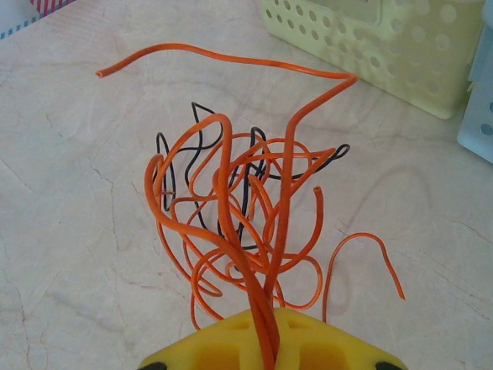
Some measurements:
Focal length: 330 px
If the light-green perforated plastic basket at pixel [378, 43] must leave the photo by the nearest side, which way does it travel, left or right?
right
If you ran np.flipud on the photo, which side would the light-green perforated plastic basket at pixel [378, 43] appear on, left or right?
right
